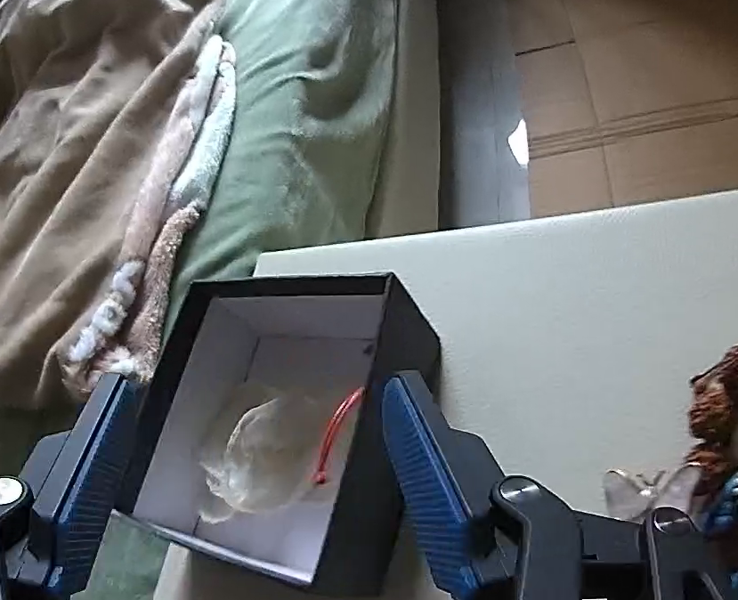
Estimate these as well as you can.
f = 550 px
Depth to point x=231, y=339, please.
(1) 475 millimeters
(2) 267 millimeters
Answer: (2)
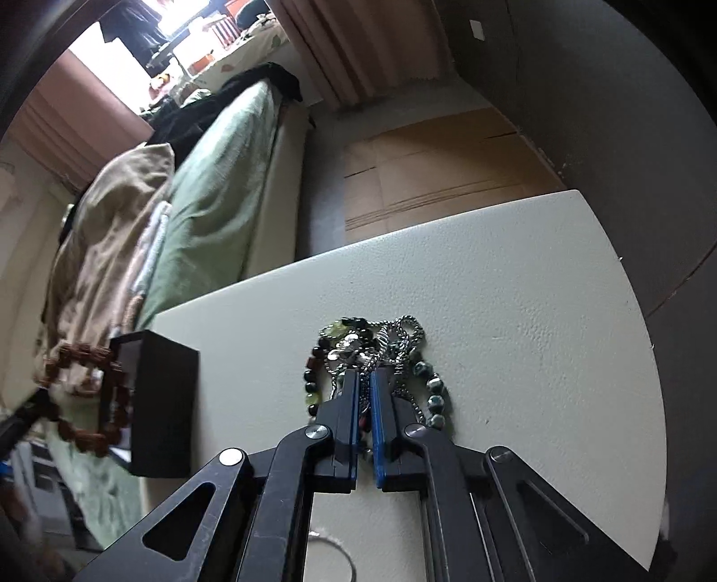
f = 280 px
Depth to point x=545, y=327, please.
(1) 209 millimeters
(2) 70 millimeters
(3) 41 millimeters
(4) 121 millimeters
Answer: (4)
